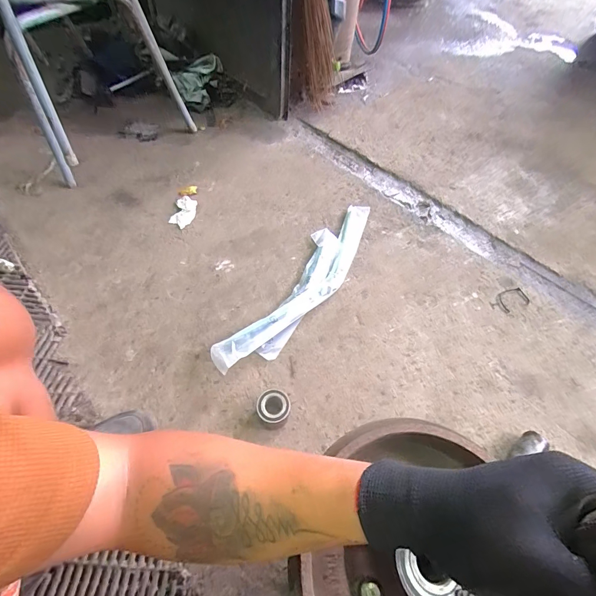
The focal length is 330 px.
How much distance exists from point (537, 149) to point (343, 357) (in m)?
1.054

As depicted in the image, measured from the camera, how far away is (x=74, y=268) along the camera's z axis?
2.430 ft

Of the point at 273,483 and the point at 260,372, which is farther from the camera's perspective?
the point at 260,372

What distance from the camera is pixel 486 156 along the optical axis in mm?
1102

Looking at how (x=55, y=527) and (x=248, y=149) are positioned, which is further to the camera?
(x=248, y=149)

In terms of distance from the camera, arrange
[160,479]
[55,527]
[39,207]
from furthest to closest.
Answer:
[39,207], [160,479], [55,527]

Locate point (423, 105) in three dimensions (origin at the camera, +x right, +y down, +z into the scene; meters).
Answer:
(0.479, -0.734, 1.269)

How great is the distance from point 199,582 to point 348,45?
5.454ft

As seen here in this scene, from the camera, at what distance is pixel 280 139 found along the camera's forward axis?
1.100m

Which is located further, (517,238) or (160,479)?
(517,238)

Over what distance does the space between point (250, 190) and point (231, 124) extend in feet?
1.141

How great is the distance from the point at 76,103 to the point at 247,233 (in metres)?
0.933

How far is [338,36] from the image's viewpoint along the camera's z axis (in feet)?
3.945

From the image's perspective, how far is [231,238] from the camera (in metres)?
0.828

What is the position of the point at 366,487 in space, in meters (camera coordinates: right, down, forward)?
(0.042, 0.117, 0.208)

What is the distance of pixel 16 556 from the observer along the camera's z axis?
176mm

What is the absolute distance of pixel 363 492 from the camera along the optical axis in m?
0.207

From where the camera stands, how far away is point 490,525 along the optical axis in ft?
0.534

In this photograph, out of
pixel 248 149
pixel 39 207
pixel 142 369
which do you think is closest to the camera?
pixel 142 369

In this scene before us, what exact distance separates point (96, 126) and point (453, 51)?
1.627 meters

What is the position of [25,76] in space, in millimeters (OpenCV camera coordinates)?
(-562, -455, 681)

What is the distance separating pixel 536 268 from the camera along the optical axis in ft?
2.820

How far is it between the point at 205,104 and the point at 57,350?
95.8 centimetres
